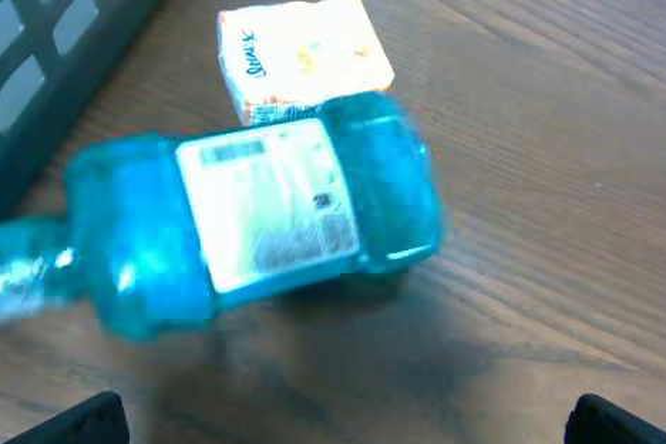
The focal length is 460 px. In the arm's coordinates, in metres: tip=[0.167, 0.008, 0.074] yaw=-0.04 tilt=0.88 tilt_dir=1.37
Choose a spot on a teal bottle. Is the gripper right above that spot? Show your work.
Teal bottle: at (242, 214)
Spot straight below the gripper: (293, 436)
Gap right in the image: about -0.026 m
Gap up in the image: about 0.070 m
Image right, in the arm's axes = (cos(yaw), sin(yaw)) = (cos(-0.04), sin(-0.04)) = (0.999, -0.040)
Image up, in the arm's axes = (-sin(yaw), cos(yaw)) = (0.040, 0.999)
Move = gap right * image right + gap up * image up = -0.026 * (0.999, -0.040) + 0.070 * (0.040, 0.999) = (-0.023, 0.071) m
Goal = tip + move = (0.167, 0.008) + (-0.023, 0.071) = (0.144, 0.079) m
Distance to move = sqrt((-0.023)^2 + 0.071^2) = 0.075 m
Lined up (within 0.02 m)? 0.075 >= 0.02, so no
